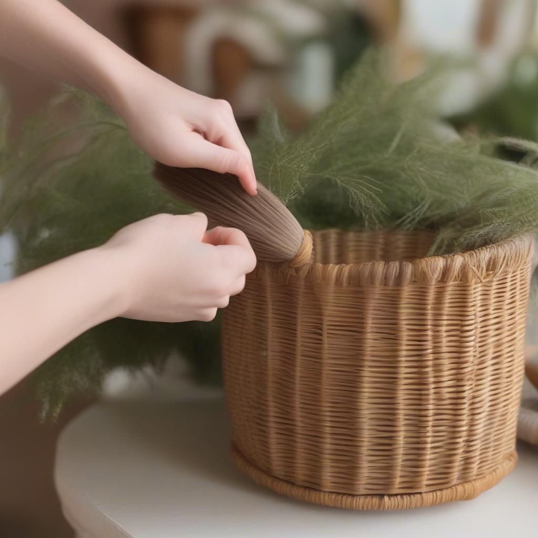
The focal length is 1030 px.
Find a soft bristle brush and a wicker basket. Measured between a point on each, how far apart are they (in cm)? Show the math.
Soft bristle brush: pixel (239, 210), depth ≈ 64.7 cm
Wicker basket: pixel (380, 370), depth ≈ 66.2 cm
Offset across the image ≈ 13.6 cm
Depth offset = 66.2 - 64.7 = 1.5 cm
Total distance = sqrt(offset across the image^2 + depth offset^2) = sqrt(13.6^2 + 1.5^2) = 13.7 cm
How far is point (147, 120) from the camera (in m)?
0.634
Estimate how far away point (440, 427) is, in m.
0.676
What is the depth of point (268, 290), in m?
0.680
